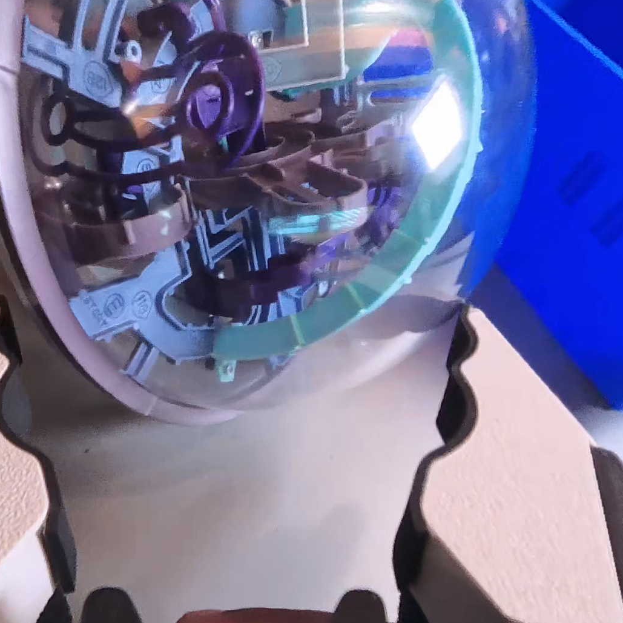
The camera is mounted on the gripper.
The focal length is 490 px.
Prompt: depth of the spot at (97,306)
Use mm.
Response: 97 mm.

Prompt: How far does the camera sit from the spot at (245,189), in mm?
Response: 101 mm.

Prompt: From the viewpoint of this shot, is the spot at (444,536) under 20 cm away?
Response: Yes.

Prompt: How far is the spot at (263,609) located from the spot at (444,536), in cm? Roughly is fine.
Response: 11 cm.

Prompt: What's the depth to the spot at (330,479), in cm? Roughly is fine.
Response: 19 cm.

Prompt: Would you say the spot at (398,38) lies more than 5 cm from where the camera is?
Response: Yes.

